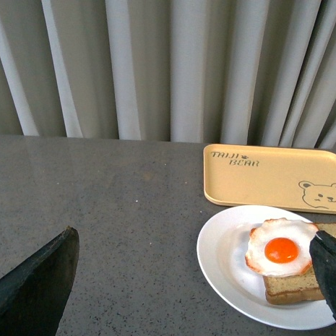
<question>how much to nudge the hand left or right for the plate at [225, 253]
A rough figure will do. Don't use digits.</question>
<answer>Three inches to the right</answer>
<question>Robot, how far forward along the approach axis is the plate at [225, 253] from your fingertips? A rough figure will do. Don't use digits.</question>
<answer>Nine inches</answer>
